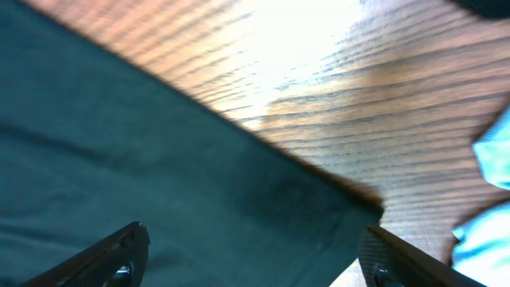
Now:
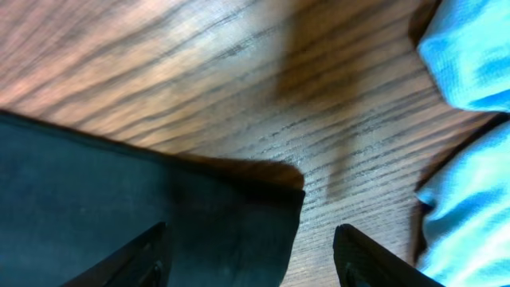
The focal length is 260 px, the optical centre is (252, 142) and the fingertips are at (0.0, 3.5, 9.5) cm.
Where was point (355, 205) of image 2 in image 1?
[409, 227]
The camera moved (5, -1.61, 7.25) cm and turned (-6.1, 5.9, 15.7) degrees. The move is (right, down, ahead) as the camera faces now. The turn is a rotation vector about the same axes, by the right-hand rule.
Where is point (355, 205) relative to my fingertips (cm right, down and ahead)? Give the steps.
Match in image 1: (409, 227)
Lens distortion: small
Without the rotation = (409, 227) rotated by (6.1, -5.9, -15.7) degrees = (384, 155)
Shift in y = 155 − 205 = -50 px
Pixels from centre = 155 − 142 = 13 px
Depth = (focal length × move down − pixels from centre × move ahead) / shift = (260 × (-1.61) − 13 × 7.25) / (-50) = (-418.6 − 94.25) / (-50) = -512.85 / (-50) = 10.3 cm
Right of the camera = (x − centre x) × depth / focal length = (355 − 252) × 10.3 / 260 = 4.1 cm
Down from the camera = (y − centre y) × depth / focal length = (205 − 142) × 10.3 / 260 = 2.5 cm
Offset = (right, down, depth) − fingertips = (4.1, 2.5, 10.3) − (0.0, 3.5, 9.5) = (4.1, -1.0, 0.8) cm
Between the fingers? maybe
